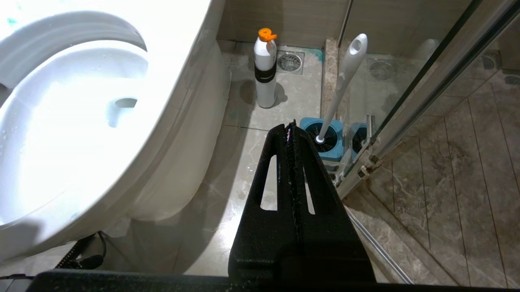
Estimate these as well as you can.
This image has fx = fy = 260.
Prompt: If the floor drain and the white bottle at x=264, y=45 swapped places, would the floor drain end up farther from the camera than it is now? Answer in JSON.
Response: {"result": "no"}

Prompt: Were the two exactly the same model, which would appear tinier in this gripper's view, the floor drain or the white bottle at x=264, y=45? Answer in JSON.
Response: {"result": "the floor drain"}

